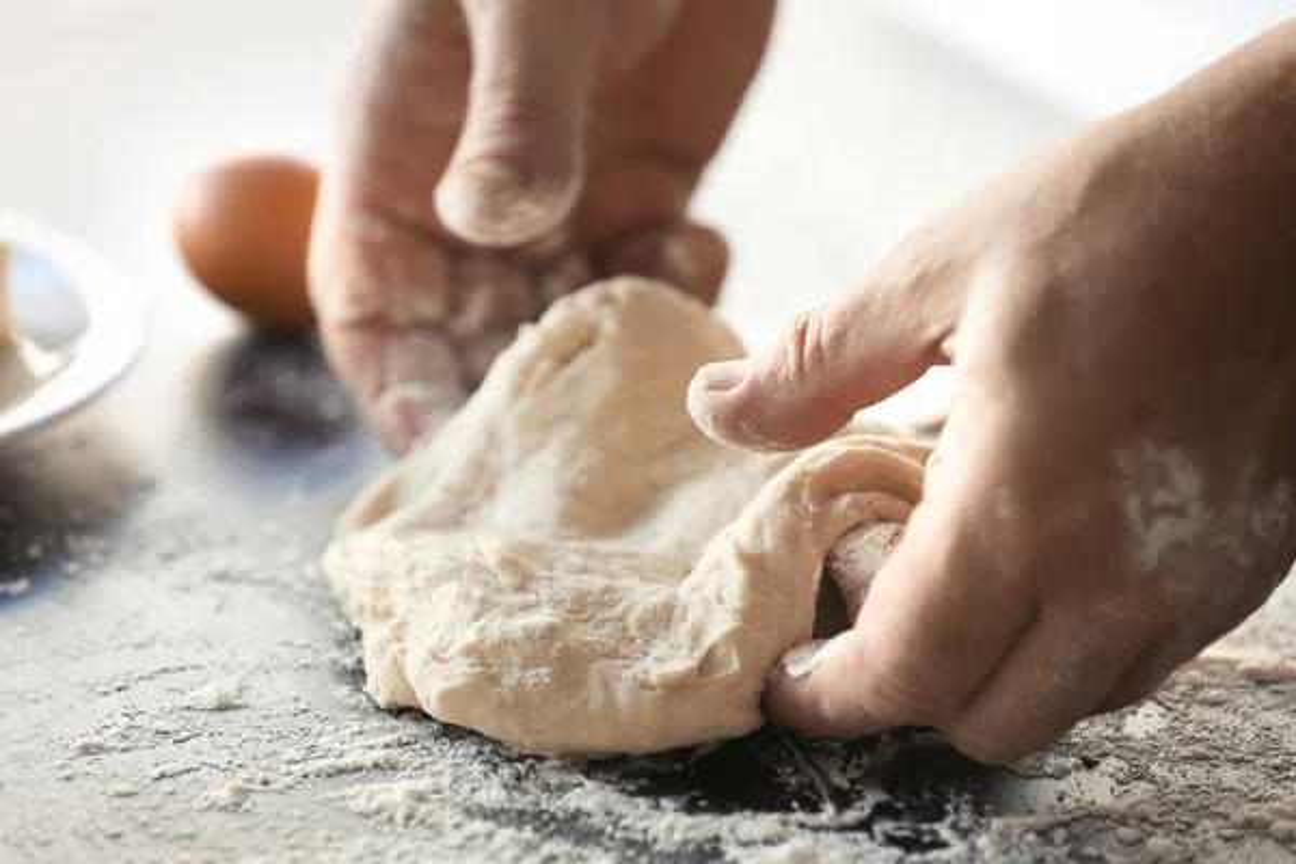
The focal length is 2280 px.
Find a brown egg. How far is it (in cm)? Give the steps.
Position in the image: (251, 236)
Edges: (234, 158), (275, 329)
Size in pixels = √((275 − 234)² + (329 − 158)²) = 176 px
Actual size ≈ 4.5 cm
Depth = focal length × actual size ÷ size in pixels = 2280 × 4.5 ÷ 176 = 58.3 cm
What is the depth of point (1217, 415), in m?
0.35
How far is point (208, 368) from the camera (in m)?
0.58
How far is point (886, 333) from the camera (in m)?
0.36
